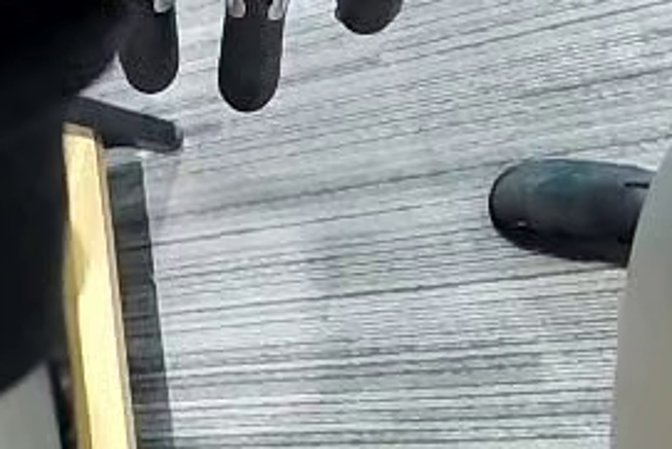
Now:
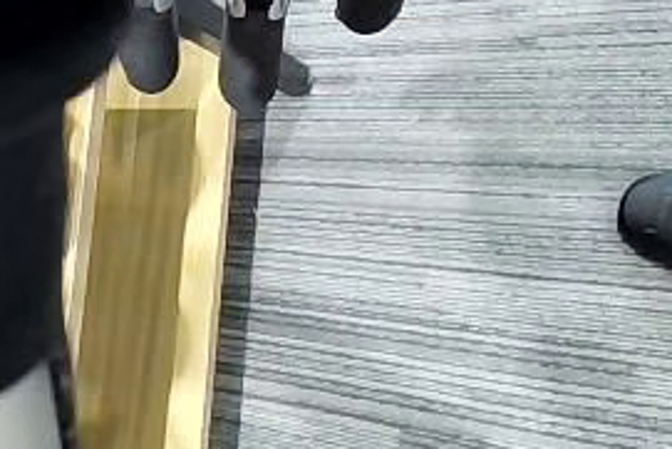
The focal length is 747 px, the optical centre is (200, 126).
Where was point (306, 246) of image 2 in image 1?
[209, 302]
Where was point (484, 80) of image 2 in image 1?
[342, 104]
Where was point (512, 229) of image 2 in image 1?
[397, 244]
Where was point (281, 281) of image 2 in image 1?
[192, 342]
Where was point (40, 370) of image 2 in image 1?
on the gripper
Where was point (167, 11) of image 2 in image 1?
on the gripper
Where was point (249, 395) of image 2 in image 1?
out of view
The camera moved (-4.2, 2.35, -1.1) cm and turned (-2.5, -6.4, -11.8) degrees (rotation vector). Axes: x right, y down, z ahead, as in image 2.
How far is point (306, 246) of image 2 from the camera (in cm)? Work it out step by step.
Same point in image 1: (209, 302)
Lens distortion: small
Corrected for the turn = (209, 302) rotated by (2.5, 6.4, 11.8) degrees = (259, 276)
Parallax in x = 259 − 306 = -47 px
Pixels from centre = 259 − 200 = 59 px
Depth = (focal length × move right − pixels from centre × move ahead) / parallax = (747 × (-4.2) − 59 × (-1.1)) / (-47) = (-3137.4 − (-64.9)) / (-47) = -3072.5 / (-47) = 65.4 cm
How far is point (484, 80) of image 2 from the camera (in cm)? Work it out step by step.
Same point in image 1: (342, 104)
Lens distortion: small
Corrected for the turn = (342, 104) rotated by (2.5, 6.4, 11.8) degrees = (435, 110)
Parallax in x = 435 − 484 = -49 px
Pixels from centre = 435 − 200 = 235 px
Depth = (focal length × move right − pixels from centre × move ahead) / parallax = (747 × (-4.2) − 235 × (-1.1)) / (-49) = (-3137.4 − (-258.5)) / (-49) = -2878.9 / (-49) = 58.8 cm
